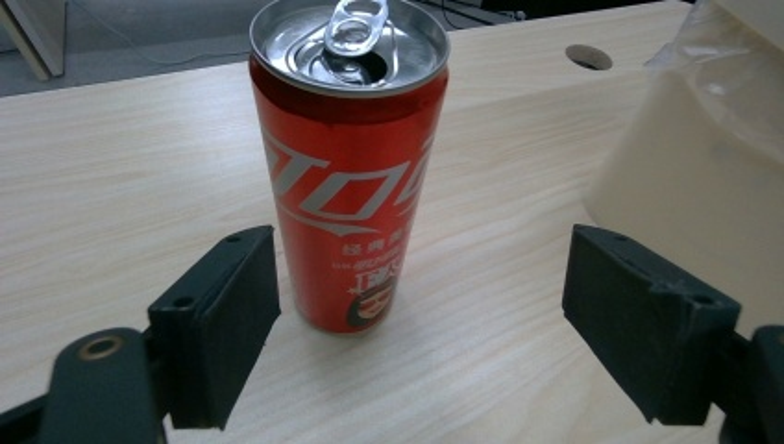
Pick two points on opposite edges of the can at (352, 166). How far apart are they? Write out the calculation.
Actual size ≈ 4.9 cm
Opposite edges: (269, 166), (426, 166)
Apparent size = 426 − 269 = 157 px
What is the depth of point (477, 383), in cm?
20.0
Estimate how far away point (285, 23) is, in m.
0.112
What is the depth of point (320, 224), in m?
0.133
